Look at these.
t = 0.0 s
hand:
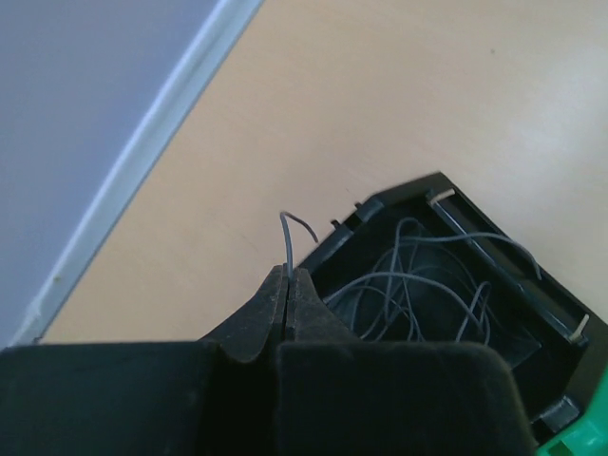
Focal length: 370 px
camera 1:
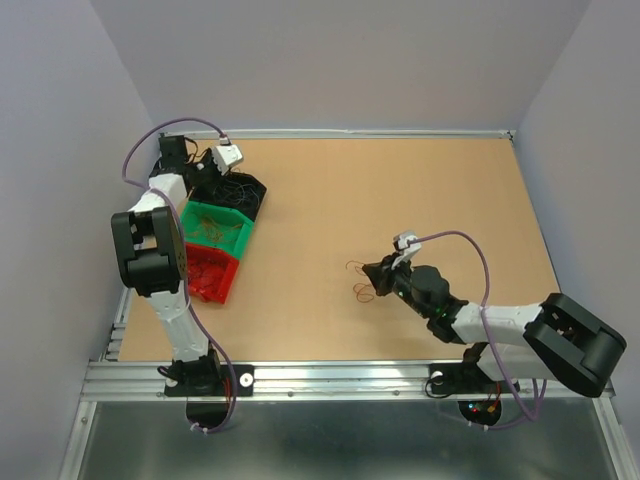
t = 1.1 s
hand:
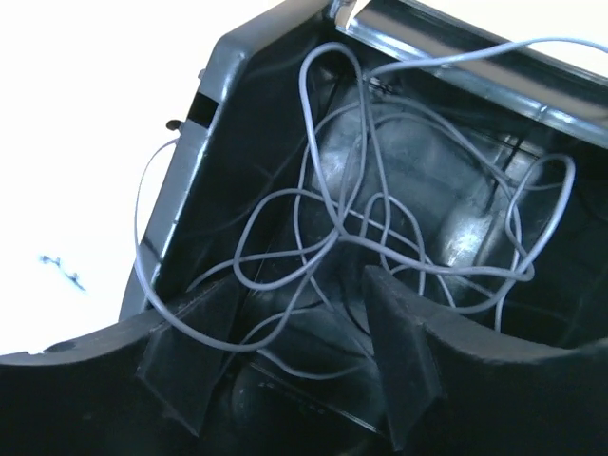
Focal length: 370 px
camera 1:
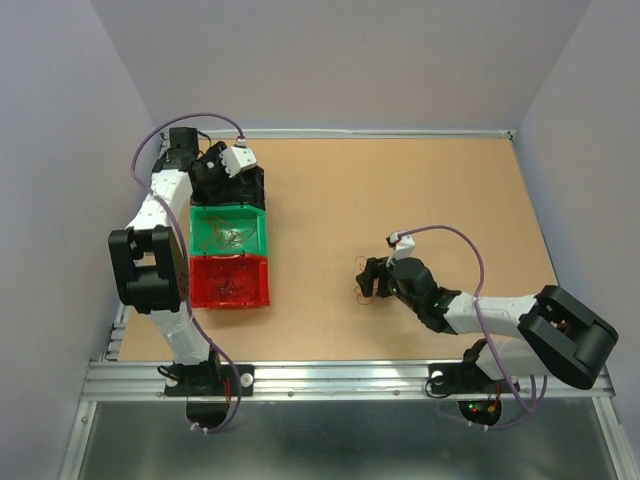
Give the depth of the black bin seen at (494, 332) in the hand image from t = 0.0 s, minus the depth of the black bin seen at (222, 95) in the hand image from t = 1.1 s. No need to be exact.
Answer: 5 inches
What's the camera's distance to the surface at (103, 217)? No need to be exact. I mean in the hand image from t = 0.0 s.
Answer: 14 inches
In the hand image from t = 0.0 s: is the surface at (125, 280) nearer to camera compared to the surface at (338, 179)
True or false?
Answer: false
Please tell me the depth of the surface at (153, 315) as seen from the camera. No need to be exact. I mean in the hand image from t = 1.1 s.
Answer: 4 inches
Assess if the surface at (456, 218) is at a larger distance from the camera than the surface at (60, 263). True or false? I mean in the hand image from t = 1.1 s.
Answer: false
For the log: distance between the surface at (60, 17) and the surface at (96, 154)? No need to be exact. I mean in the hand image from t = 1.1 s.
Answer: 5 inches
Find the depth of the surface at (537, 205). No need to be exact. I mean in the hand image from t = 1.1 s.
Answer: 7 inches
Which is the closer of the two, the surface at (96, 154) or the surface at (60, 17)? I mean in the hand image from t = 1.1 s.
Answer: the surface at (60, 17)
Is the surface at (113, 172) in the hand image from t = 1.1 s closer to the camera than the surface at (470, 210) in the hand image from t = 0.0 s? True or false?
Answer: false
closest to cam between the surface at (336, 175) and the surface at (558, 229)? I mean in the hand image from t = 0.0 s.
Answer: the surface at (558, 229)
